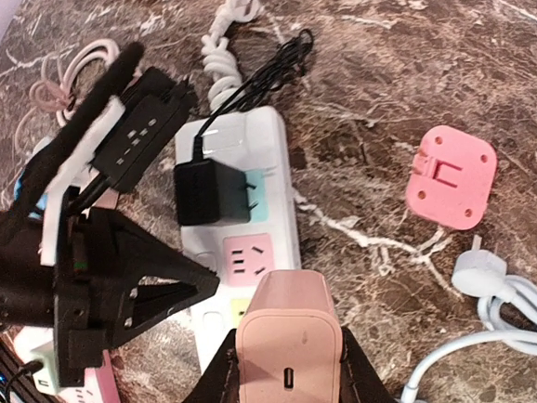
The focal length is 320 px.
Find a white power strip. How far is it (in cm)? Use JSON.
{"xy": [247, 142], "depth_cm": 21.2}
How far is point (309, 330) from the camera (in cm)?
7.3
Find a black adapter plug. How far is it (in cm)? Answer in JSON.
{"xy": [210, 188], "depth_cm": 16.2}
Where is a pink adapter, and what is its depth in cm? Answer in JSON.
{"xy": [289, 333], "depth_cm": 7.3}
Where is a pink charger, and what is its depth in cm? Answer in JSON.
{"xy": [454, 165], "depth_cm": 19.6}
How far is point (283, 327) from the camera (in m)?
0.07
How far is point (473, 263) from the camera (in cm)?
17.1
